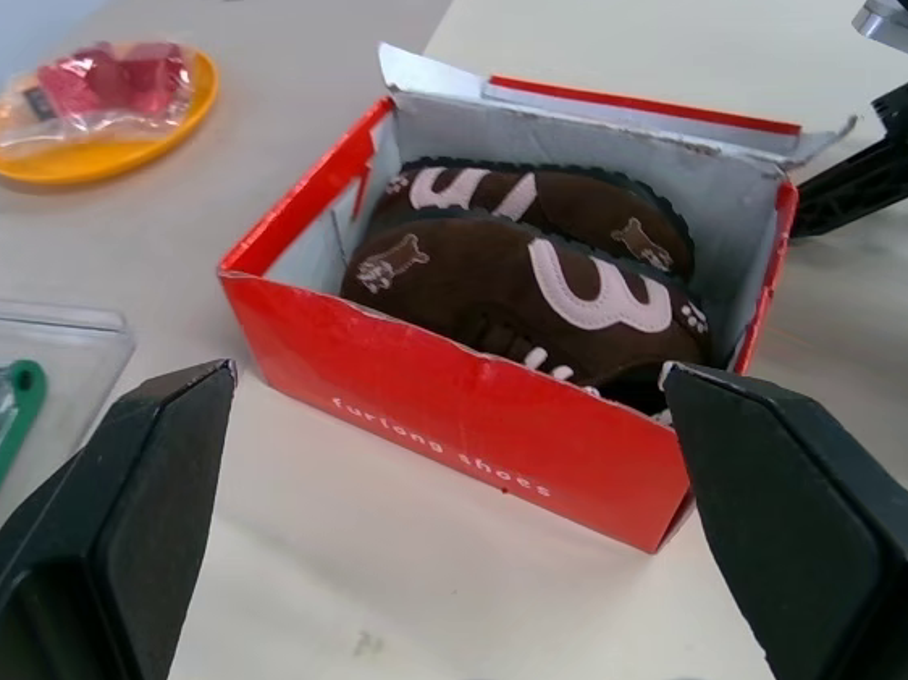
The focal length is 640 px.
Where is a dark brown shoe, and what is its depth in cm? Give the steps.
Position in the image: (598, 209)
Edges: (389, 187), (687, 232)
Size in the image = √((687 - 389)² + (232 - 187)²) = 301 px
Real size ≈ 13.8 cm
Distance from the camera = focal length · real size / size in the image = 640 · 13.8 / 301 = 29.3 cm
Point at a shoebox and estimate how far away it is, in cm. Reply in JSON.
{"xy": [577, 454], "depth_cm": 22.1}
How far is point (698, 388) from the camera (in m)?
0.095
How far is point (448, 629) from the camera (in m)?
0.238
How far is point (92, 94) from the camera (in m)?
0.462
